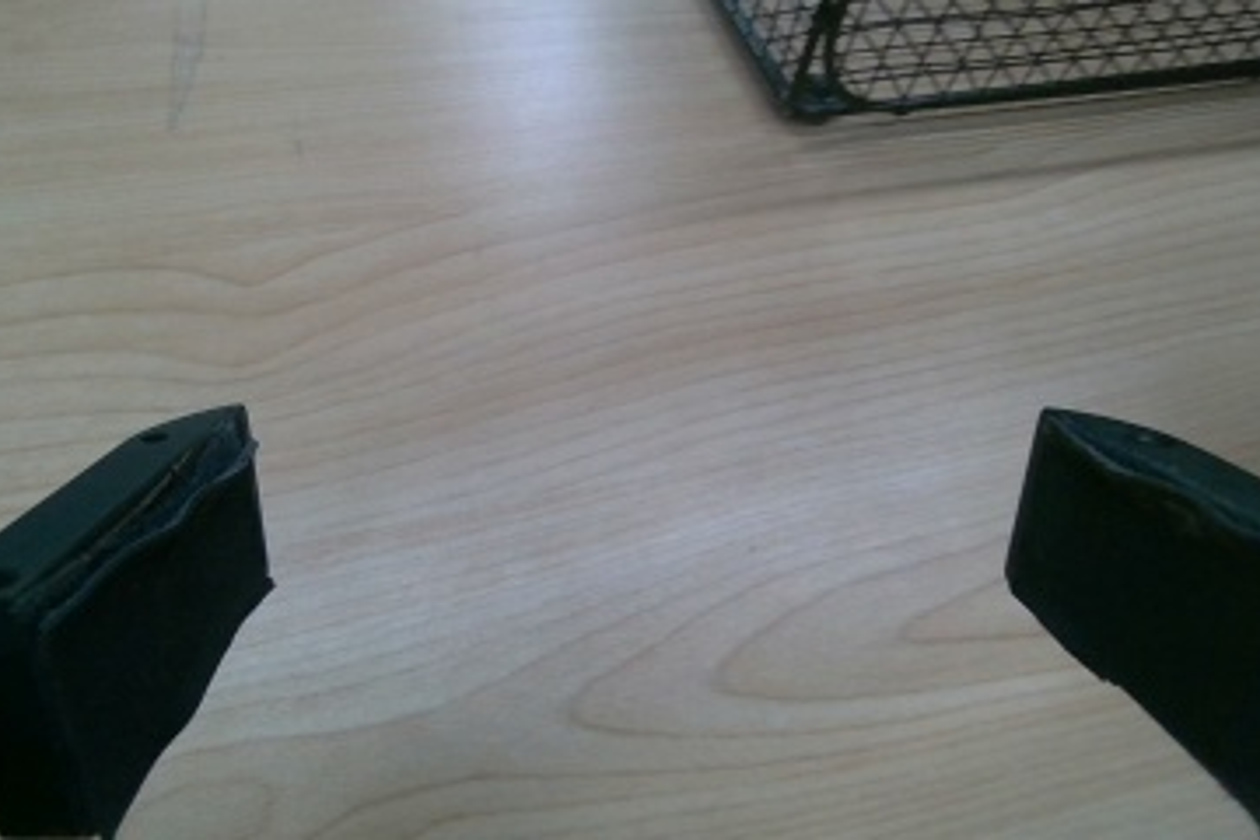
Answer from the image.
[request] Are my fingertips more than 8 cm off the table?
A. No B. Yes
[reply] A.
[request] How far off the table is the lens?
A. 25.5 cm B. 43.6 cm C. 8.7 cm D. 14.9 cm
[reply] D.
